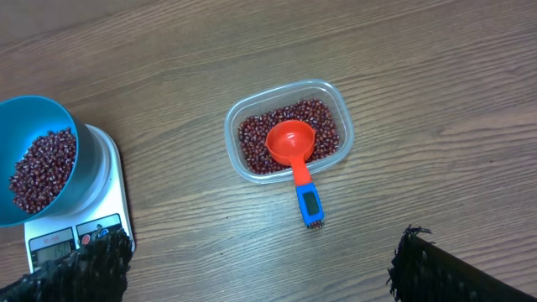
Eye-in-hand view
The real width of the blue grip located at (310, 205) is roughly 2.3 centimeters.
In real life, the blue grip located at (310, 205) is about 4.1 centimeters long.
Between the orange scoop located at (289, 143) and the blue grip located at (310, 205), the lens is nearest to the blue grip.
